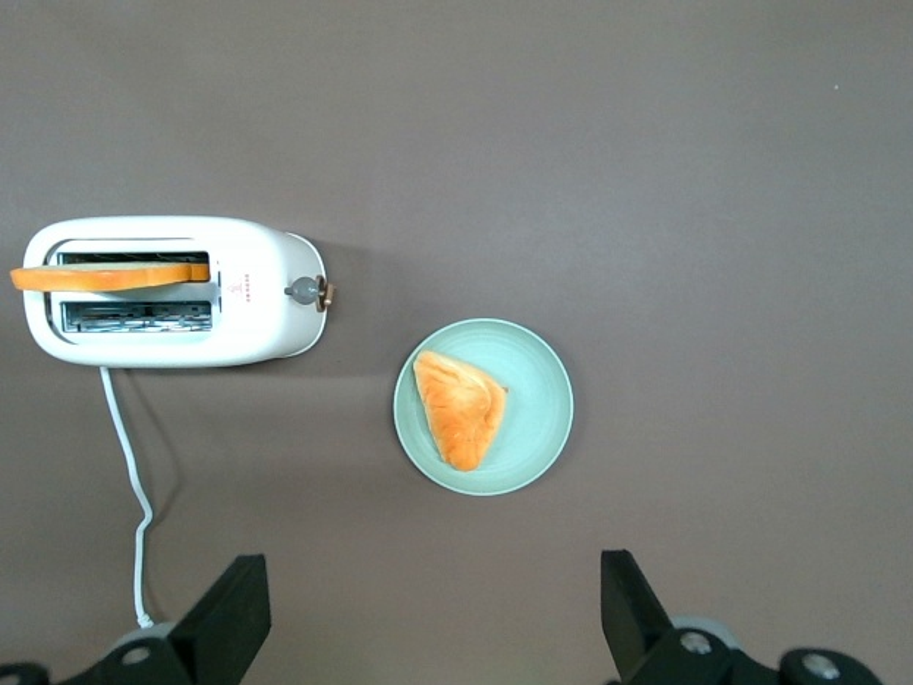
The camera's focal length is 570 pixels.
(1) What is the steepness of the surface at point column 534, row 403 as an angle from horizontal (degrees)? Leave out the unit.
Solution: 2
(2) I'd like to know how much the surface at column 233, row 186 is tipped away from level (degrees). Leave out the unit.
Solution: 0
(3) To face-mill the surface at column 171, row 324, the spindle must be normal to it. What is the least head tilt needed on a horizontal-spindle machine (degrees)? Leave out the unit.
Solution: 31
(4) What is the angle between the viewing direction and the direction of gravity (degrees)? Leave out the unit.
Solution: 4
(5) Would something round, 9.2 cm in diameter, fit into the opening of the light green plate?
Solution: Yes.
